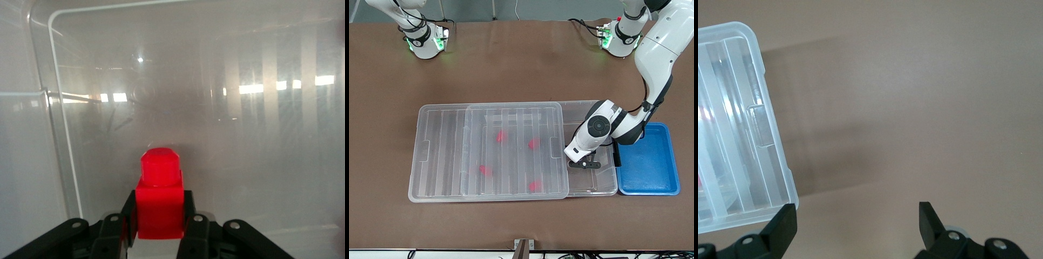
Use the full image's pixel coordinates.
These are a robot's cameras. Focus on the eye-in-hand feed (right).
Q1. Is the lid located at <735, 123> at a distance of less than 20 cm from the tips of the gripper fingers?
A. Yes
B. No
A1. B

